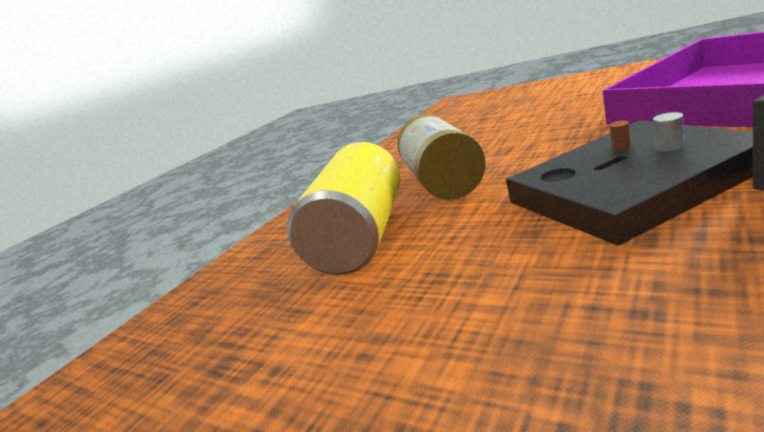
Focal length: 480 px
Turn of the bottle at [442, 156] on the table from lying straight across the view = 81 deg
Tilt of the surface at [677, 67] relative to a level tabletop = 90 deg
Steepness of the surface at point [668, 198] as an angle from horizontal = 90 deg
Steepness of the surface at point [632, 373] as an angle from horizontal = 0 deg
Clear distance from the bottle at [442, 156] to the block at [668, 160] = 1.6 inches
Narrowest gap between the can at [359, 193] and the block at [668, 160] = 3.5 inches
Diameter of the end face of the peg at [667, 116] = 0.7 inches
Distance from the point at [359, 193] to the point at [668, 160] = 8.1 inches
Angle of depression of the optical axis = 22 deg
